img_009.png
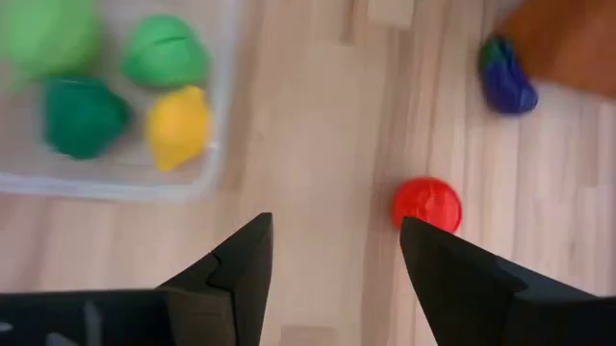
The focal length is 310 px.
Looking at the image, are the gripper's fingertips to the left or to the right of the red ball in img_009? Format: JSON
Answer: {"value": "left"}
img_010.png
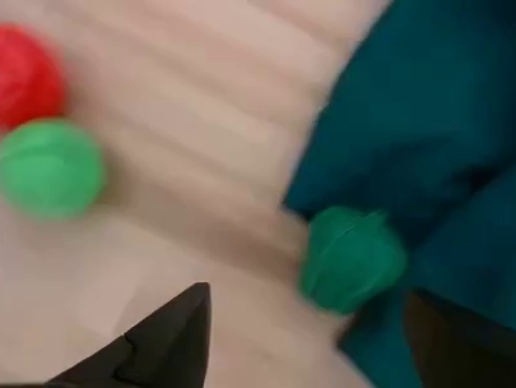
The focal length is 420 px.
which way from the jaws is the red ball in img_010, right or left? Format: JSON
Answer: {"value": "left"}
